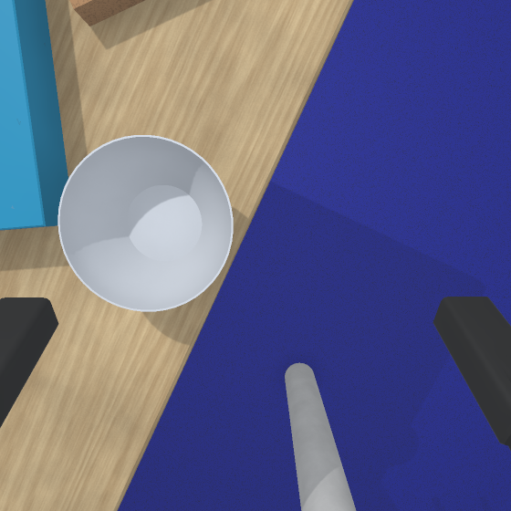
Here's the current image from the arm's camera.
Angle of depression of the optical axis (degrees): 84
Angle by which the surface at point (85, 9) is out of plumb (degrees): 1
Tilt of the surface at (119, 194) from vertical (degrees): 37
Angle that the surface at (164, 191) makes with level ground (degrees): 0
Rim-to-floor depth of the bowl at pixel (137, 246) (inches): 1.5
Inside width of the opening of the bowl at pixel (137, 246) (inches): 3.5
